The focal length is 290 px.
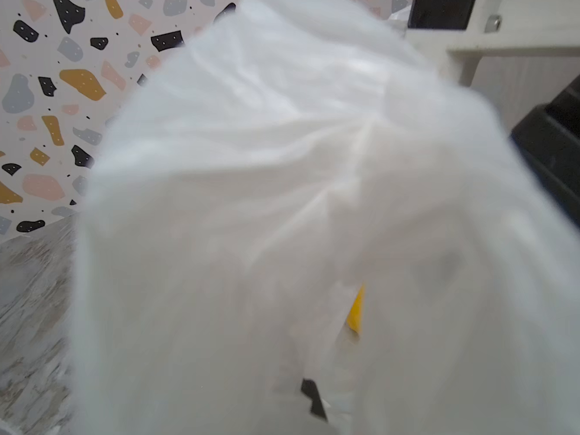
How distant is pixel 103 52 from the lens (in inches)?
20.22

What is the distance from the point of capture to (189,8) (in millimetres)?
523

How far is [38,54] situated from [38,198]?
24.4cm

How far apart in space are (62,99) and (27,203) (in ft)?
0.686

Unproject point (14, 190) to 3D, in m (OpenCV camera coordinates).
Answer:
(-0.513, -0.046, 0.566)

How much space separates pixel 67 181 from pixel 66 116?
0.392 ft

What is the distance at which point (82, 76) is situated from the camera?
52.0 cm

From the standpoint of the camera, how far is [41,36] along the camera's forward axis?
48.0cm

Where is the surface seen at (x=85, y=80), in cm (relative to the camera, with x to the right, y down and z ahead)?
(-34.8, -21.8, 52.5)

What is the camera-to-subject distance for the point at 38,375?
31.9cm

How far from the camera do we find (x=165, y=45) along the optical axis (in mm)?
539

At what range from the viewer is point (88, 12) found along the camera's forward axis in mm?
486

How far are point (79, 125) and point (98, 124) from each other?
1.14 inches

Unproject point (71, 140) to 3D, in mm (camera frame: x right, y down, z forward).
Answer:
(-401, -130, 560)

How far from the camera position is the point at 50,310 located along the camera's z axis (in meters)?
0.395

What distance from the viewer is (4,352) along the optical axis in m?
0.359

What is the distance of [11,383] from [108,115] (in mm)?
419

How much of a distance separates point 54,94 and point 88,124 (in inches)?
2.36
